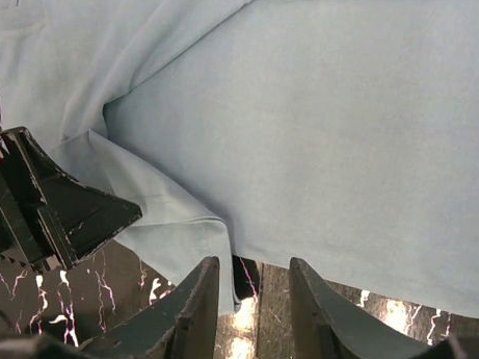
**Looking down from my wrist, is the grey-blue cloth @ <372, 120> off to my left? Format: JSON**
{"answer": false}

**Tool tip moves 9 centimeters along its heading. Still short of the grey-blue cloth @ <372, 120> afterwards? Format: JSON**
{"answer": true}

